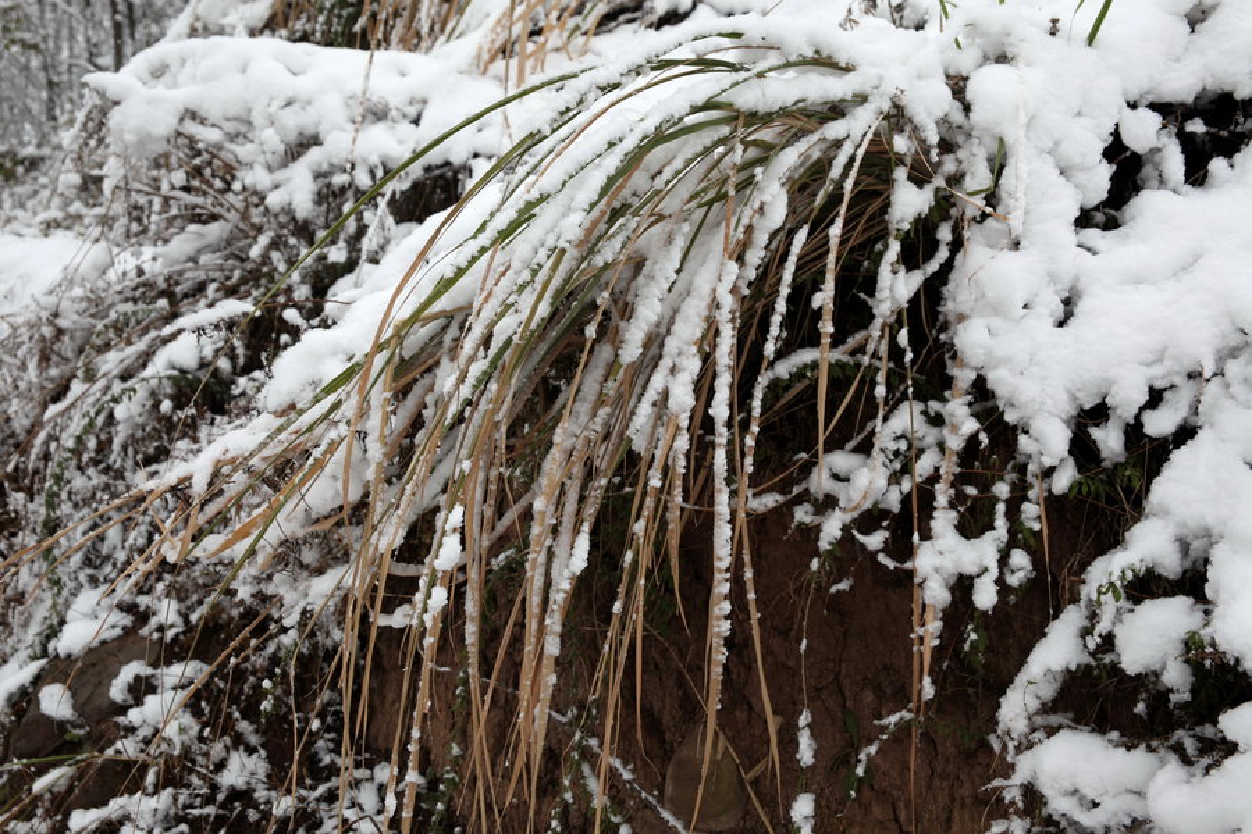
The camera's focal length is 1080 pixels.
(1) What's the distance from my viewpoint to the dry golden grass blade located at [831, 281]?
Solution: The depth is 1.12 m.
